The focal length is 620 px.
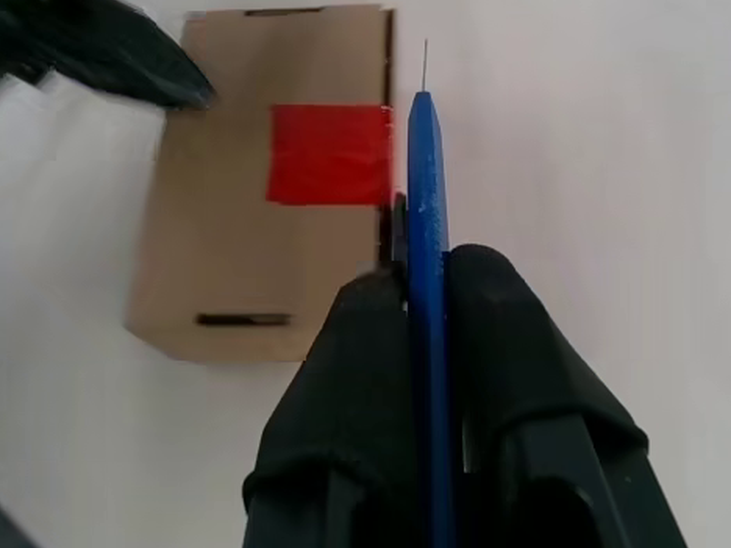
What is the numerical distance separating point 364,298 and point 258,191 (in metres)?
0.17

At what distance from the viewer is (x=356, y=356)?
0.07 metres

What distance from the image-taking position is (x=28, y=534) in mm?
270

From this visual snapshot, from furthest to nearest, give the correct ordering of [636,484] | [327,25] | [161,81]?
1. [327,25]
2. [161,81]
3. [636,484]

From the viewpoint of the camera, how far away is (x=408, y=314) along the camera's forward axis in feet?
0.26

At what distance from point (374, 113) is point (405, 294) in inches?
6.89

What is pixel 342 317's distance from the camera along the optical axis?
75 millimetres

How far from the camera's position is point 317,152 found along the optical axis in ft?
0.79

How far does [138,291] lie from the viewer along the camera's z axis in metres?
0.23

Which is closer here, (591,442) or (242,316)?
(591,442)

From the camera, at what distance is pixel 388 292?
0.08 meters

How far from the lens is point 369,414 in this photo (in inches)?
2.44

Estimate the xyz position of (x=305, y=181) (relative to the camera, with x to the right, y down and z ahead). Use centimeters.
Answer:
(-2.3, -3.6, 23.7)

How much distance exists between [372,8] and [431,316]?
224mm

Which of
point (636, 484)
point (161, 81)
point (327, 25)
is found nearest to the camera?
point (636, 484)

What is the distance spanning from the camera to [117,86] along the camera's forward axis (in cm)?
20.8

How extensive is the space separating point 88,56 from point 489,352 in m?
0.18

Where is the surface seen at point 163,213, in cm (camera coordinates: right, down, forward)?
(-7.7, -2.4, 23.9)

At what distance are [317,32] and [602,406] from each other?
23.8cm

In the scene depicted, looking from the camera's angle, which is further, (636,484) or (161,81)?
(161,81)

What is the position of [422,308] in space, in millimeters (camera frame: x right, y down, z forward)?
(7, 4, 79)

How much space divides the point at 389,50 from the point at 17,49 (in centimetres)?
13.7

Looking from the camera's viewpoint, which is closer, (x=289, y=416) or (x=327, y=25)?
(x=289, y=416)
